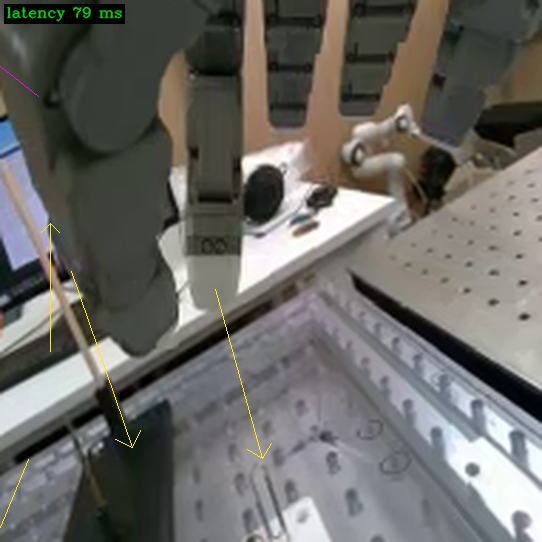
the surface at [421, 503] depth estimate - 17.5 cm
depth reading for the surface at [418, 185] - 294.2 cm
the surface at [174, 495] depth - 24.2 cm
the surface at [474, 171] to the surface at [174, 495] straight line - 231.0 cm
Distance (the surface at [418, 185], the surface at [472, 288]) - 287.2 cm
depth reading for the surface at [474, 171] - 214.4 cm
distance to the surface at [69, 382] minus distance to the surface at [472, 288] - 38.4 cm
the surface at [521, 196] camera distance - 37.2 cm
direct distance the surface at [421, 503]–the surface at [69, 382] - 65.0 cm
